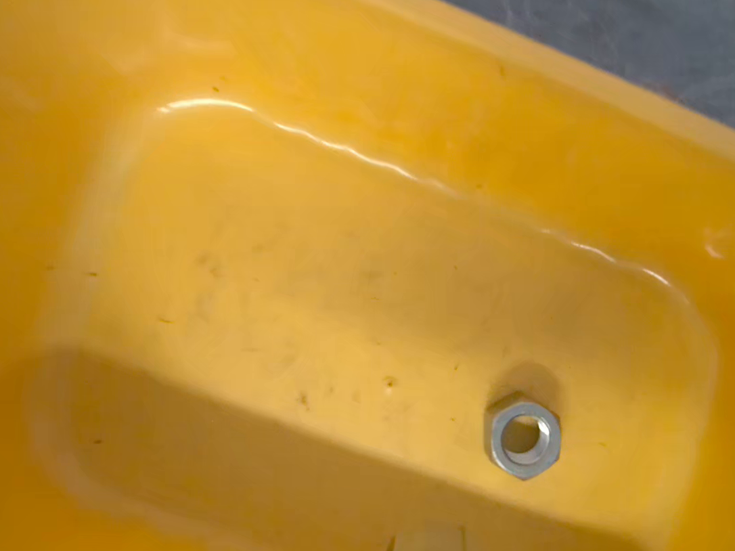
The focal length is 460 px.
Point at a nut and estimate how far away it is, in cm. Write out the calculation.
Position in the image: (513, 409)
Opposite edges: (487, 417), (558, 458)
Apparent span = √((558 - 487)² + (458 - 417)²) = 82 px
Physical span ≈ 2.7 cm
Depth = focal length × physical span / apparent span = 460 × 2.7 / 82 = 15.1 cm
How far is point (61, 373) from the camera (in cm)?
15.1
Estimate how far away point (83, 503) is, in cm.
15.0
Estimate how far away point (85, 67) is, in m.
0.127
